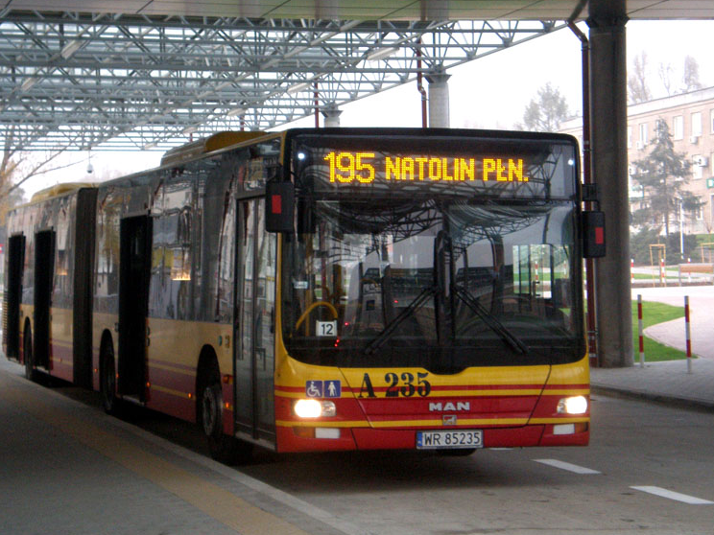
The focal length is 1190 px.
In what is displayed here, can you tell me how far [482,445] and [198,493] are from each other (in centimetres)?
229

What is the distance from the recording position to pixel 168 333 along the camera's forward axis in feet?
40.8

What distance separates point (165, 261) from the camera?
1274 cm

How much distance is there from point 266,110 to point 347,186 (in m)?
45.9

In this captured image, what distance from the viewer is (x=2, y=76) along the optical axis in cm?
4147

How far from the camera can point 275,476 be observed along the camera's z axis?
1022 centimetres

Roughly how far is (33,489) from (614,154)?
13972mm

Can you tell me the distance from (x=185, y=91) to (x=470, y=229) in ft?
124

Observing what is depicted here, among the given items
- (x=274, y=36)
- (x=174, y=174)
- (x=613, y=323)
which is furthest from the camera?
(x=274, y=36)

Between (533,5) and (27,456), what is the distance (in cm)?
1305

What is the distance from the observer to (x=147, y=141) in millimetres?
61321

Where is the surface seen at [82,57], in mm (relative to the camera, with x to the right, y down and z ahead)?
(-9102, -6973, 39234)

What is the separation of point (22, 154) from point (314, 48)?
4237 cm

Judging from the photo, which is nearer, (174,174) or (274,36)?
(174,174)

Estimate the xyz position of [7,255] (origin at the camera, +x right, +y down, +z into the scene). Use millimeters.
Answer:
(-6564, -225, 22239)

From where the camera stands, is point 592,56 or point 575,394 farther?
point 592,56

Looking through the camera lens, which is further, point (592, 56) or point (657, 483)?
point (592, 56)

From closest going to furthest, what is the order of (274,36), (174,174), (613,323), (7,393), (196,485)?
(196,485)
(174,174)
(7,393)
(613,323)
(274,36)

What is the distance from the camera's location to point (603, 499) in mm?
8870

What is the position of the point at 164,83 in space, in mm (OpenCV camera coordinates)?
(-7616, -7274, 46927)

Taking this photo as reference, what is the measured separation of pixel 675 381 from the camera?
18069 mm

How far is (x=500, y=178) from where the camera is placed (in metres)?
9.53

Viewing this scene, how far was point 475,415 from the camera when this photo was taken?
928 centimetres
